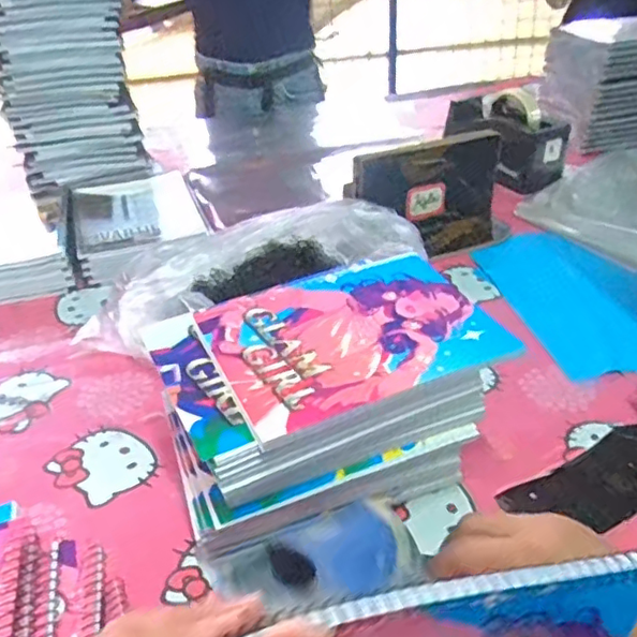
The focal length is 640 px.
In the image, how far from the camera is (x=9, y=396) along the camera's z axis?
596 millimetres

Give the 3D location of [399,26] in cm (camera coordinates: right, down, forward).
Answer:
(24.9, -89.9, 195.4)

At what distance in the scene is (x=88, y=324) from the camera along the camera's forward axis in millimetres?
666

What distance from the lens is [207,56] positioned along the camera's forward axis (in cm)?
136.8

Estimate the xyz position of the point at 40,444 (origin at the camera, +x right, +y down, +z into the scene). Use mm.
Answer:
(-240, 109, 548)

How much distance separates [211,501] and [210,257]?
345 millimetres

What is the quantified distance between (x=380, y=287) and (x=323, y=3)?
1.56m

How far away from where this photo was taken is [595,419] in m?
0.55

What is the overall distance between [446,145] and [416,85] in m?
1.43

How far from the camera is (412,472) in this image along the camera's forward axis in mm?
456

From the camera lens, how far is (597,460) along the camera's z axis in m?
0.51

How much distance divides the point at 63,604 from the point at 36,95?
0.76 metres

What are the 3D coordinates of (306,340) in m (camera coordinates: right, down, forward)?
(-0.009, 0.016, 0.455)

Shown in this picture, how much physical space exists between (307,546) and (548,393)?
33.8 cm

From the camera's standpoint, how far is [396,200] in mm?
783

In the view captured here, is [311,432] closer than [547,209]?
Yes

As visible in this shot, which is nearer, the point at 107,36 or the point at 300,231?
the point at 300,231

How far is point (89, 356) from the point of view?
0.64 metres

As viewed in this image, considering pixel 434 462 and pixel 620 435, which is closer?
pixel 434 462

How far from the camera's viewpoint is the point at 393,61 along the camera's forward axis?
200.6 cm

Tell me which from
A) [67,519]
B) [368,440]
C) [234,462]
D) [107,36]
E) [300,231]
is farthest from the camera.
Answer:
[107,36]

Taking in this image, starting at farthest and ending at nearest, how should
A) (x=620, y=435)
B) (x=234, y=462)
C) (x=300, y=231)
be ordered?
(x=300, y=231) > (x=620, y=435) > (x=234, y=462)

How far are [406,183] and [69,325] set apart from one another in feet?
1.42
